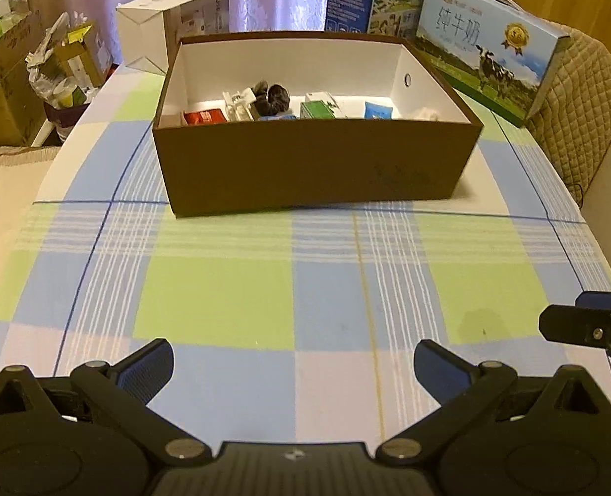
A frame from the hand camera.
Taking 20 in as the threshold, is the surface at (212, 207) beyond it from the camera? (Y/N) N.
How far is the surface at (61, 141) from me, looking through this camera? 41.2 in.
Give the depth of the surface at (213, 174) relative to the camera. 14.1 in.
